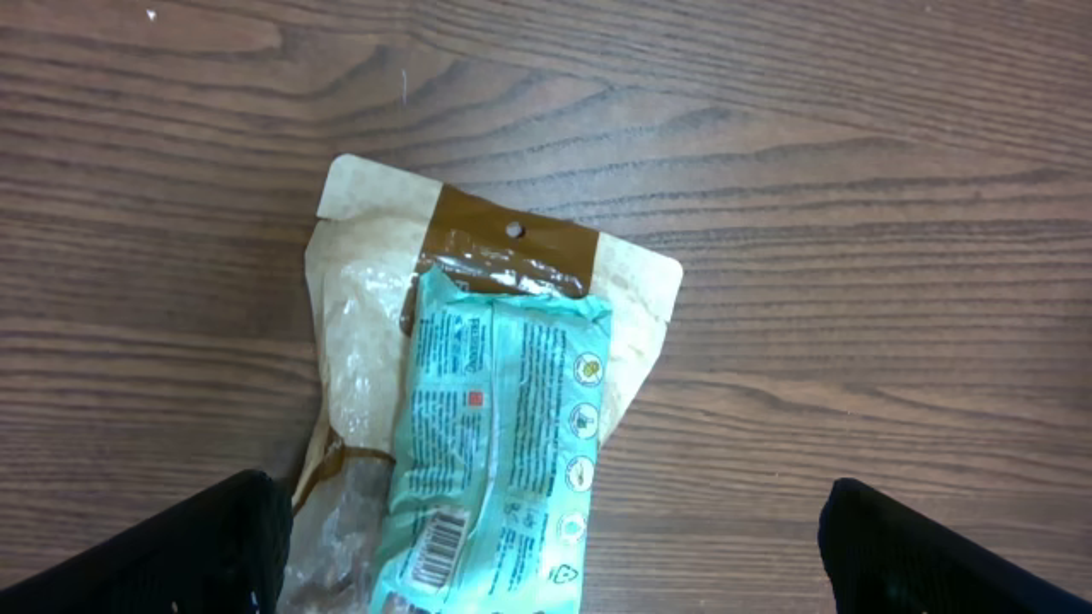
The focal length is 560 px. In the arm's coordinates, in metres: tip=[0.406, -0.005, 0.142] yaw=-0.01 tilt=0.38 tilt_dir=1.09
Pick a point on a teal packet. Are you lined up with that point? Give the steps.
Teal packet: pixel (480, 553)
Spot straight below the gripper: (492, 366)
Gap right in the picture ≈ -0.005 m
Gap up in the picture ≈ -0.065 m
Picture right, in the arm's axes = (cos(yaw), sin(yaw)) = (cos(-0.01), sin(-0.01)) = (1.000, -0.010)
Picture up, in the arm's axes = (-sin(yaw), cos(yaw)) = (0.010, 1.000)
Move = gap right × picture right + gap up × picture up = -0.005 × (1.000, -0.010) + (-0.065) × (0.010, 1.000) = (-0.006, -0.065) m
Goal = tip + move = (0.406, -0.005) + (-0.006, -0.065) = (0.400, -0.070) m
Length of the move = √((-0.006)² + (-0.065)²) = 0.065 m
Lined up (within 0.02 m)? 0.065 ≥ 0.02, so no
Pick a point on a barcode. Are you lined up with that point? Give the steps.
Barcode: pixel (441, 539)
Spot straight below the gripper: (492, 366)
Gap right in the picture ≈ -0.019 m
Gap up in the picture ≈ -0.060 m
Picture right, in the arm's axes = (cos(yaw), sin(yaw)) = (cos(-0.01), sin(-0.01)) = (1.000, -0.010)
Picture up, in the arm's axes = (-sin(yaw), cos(yaw)) = (0.010, 1.000)
Move = gap right × picture right + gap up × picture up = -0.019 × (1.000, -0.010) + (-0.060) × (0.010, 1.000) = (-0.020, -0.060) m
Goal = tip + move = (0.406, -0.005) + (-0.020, -0.060) = (0.386, -0.065) m
Length of the move = √((-0.020)² + (-0.060)²) = 0.063 m
Lined up (within 0.02 m)? 0.063 ≥ 0.02, so no
